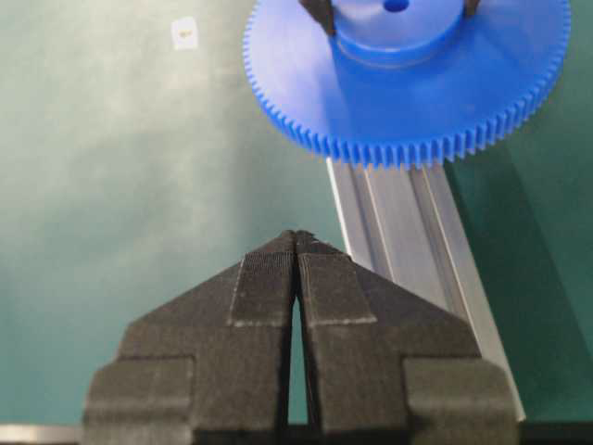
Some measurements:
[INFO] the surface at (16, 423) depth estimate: 12.4 inches
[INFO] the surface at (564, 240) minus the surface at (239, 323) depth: 8.2 inches
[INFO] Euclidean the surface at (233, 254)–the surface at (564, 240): 6.8 inches
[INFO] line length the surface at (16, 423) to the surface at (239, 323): 10.7 inches
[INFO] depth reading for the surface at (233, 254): 13.2 inches
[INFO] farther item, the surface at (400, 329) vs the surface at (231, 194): the surface at (231, 194)
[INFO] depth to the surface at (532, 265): 11.9 inches
